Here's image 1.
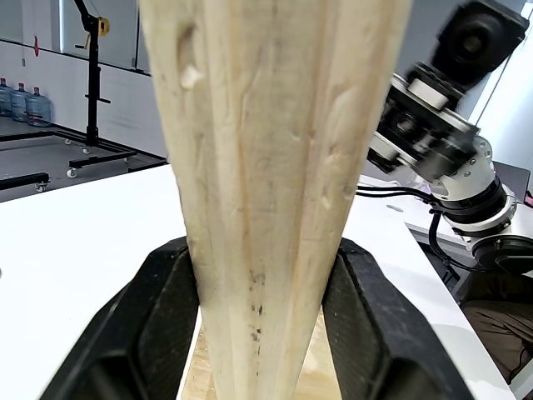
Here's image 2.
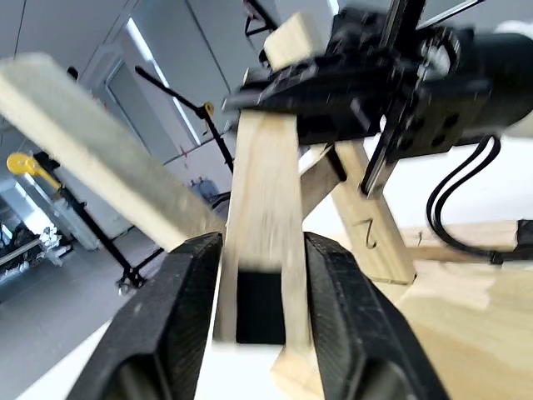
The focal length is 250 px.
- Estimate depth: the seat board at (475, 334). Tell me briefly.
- The depth of the seat board at (475, 334) is 172 mm.
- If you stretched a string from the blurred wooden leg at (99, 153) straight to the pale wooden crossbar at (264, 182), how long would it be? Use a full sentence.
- From the blurred wooden leg at (99, 153) to the pale wooden crossbar at (264, 182) it is 62 mm.
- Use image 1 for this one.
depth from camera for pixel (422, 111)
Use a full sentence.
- The distance between the camera and pixel (422, 111) comes out to 169 mm.
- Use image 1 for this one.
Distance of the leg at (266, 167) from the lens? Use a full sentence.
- Along the camera's viewing axis, the leg at (266, 167) is 55 mm out.
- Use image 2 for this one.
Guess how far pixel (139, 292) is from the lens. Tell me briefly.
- From the lens, pixel (139, 292) is about 62 mm away.
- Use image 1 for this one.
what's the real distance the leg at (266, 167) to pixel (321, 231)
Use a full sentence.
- The straight-line distance between the leg at (266, 167) and pixel (321, 231) is 22 mm.
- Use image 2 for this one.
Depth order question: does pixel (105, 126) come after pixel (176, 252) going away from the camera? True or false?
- true
